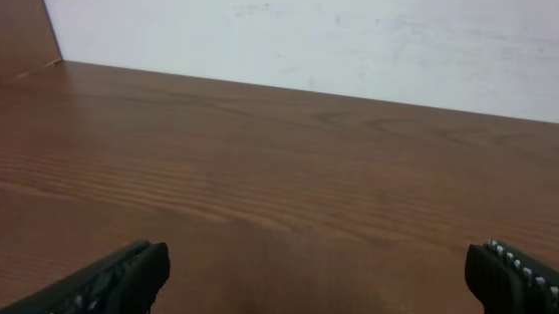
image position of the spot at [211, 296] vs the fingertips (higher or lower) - lower
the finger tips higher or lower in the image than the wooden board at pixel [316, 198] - lower
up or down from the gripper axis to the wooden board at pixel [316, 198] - down
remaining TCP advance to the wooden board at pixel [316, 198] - 22.9cm
